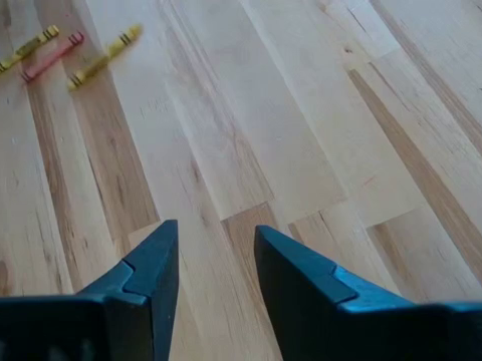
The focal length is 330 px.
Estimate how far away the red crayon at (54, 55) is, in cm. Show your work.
Actual span ≈ 7.6 cm
Opposite edges: (23, 78), (83, 34)
Span in the image = √((83 − 23)² + (78 − 34)²) = 74 px
Distance = focal length × actual span ÷ span in the image = 330 × 7.6 ÷ 74 = 33.9 cm
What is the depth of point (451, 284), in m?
0.202
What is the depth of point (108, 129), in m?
0.292
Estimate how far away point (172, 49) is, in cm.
29.6
